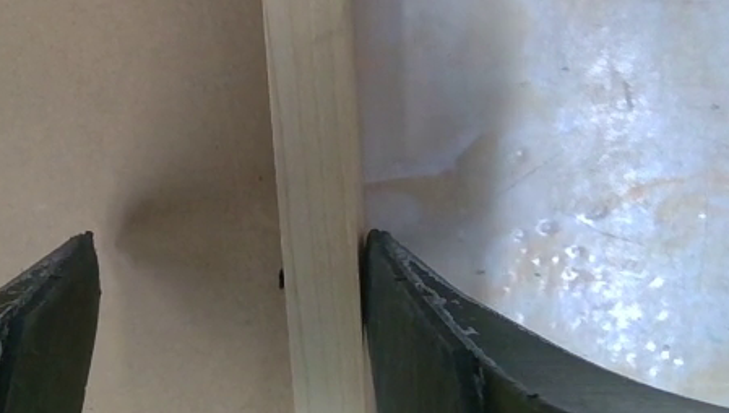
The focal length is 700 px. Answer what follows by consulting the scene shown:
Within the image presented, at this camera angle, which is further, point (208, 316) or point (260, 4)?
point (208, 316)

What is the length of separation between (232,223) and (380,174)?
0.112 ft

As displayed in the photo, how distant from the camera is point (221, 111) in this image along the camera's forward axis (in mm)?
148

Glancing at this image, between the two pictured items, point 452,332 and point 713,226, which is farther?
point 713,226

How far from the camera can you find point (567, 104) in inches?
5.65

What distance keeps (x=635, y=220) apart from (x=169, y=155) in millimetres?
96

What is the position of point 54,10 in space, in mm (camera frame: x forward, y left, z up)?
(145, 69, 43)

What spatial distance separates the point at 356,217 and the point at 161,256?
0.048m

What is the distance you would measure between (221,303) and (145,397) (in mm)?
34

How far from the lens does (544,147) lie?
0.479 ft

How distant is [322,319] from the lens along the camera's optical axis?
5.99 inches

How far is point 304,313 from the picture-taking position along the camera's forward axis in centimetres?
15.2

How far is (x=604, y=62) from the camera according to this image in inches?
5.53

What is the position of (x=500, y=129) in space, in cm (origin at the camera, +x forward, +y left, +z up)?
(14.6, -2.6, 1.6)

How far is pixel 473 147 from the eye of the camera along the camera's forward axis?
0.147m

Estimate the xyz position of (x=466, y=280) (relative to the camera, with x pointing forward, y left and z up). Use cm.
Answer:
(15.5, -2.1, -1.5)

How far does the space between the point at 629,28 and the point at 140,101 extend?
3.90 inches

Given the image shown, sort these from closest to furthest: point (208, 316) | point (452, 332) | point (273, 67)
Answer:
point (452, 332)
point (273, 67)
point (208, 316)

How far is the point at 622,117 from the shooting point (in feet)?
0.470

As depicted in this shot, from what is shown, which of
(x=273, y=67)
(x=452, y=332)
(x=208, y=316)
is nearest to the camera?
(x=452, y=332)

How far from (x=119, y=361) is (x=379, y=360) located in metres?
0.072

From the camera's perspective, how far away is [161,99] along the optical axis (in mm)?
148
